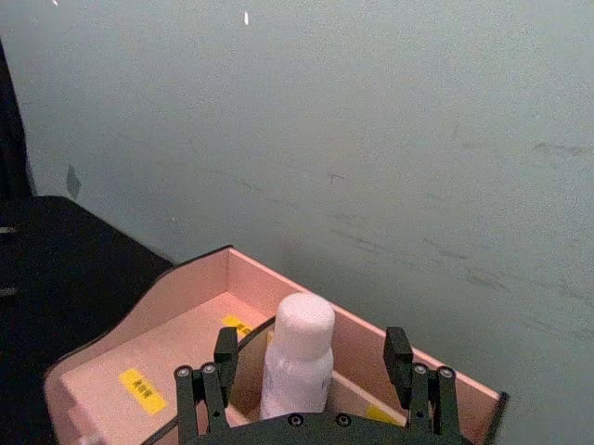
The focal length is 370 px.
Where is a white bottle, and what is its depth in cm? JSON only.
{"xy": [300, 359], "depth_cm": 21.5}
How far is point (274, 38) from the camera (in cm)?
36.9
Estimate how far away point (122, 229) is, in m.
0.690
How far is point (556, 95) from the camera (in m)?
0.249
